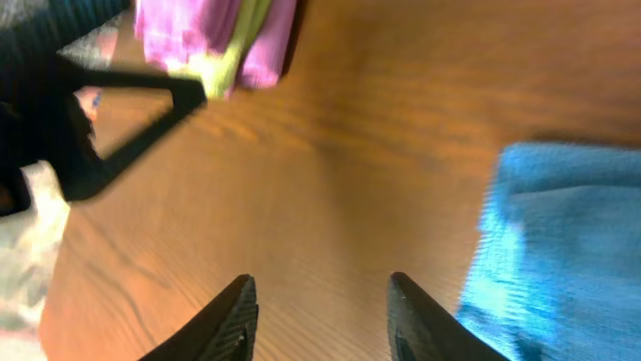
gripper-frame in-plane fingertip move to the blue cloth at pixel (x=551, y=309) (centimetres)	right 9, down 3
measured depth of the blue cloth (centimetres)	13
